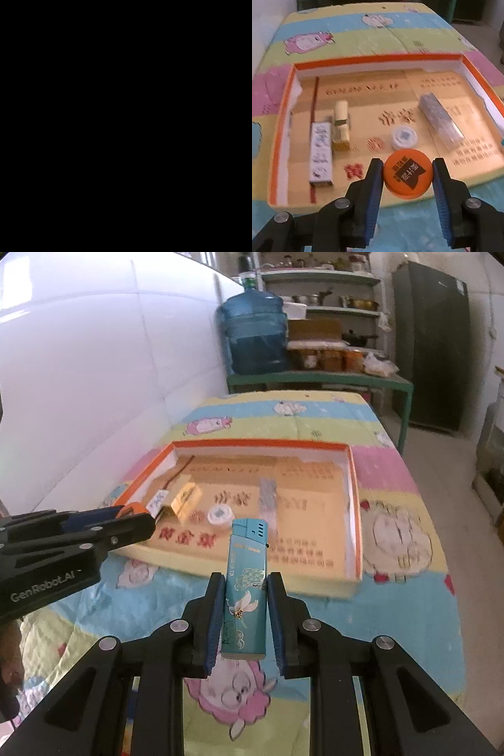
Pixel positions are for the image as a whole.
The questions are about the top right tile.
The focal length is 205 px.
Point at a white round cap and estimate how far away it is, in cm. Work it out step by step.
Position in the image: (403, 137)
Edge pixels: (391, 138), (416, 134)
Size in the image = sqrt((416 - 391)^2 + (138 - 134)^2) = 25 px
Physical size: about 3.0 cm
Depth = focal length * physical size / size in the image = 205 * 3.0 / 25 = 24.6 cm
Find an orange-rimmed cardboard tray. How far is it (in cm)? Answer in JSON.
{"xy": [284, 111], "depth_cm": 22.6}
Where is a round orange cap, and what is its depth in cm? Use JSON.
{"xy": [408, 177], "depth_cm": 11.2}
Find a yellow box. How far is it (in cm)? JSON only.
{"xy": [341, 125], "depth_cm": 22.8}
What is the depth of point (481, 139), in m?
0.266
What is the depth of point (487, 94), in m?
0.307
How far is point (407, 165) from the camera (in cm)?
11.6
